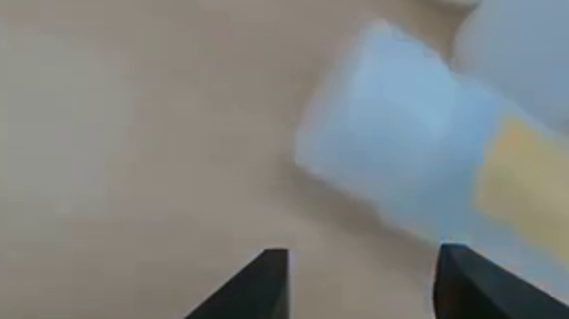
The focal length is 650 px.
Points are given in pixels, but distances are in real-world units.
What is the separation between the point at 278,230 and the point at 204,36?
4.3cm

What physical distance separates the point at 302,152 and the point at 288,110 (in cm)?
1.0

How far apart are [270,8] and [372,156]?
0.137 feet

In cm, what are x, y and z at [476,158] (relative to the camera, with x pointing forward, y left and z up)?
(12.4, -3.7, 0.0)

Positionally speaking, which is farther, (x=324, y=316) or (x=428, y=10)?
(x=428, y=10)

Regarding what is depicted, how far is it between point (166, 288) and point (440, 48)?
0.085 meters

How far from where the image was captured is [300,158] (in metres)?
0.135

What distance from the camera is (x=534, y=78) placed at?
0.447 ft

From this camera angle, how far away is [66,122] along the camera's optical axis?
0.402 ft

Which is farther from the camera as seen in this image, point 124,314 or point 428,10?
point 428,10

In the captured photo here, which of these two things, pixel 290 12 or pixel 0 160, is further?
pixel 290 12

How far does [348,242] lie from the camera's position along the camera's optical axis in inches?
5.43

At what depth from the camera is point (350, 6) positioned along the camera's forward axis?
14.8 centimetres

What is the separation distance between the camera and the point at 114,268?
0.121 metres

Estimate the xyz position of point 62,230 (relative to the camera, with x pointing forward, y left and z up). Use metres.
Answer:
(0.119, 0.040, -0.013)

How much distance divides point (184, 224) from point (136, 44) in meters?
0.037

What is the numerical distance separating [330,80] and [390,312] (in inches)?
2.02

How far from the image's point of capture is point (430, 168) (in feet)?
0.405

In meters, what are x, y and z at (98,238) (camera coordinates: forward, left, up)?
(0.121, 0.034, -0.015)

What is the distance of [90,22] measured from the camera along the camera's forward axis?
12.7 cm

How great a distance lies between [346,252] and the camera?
0.450 feet
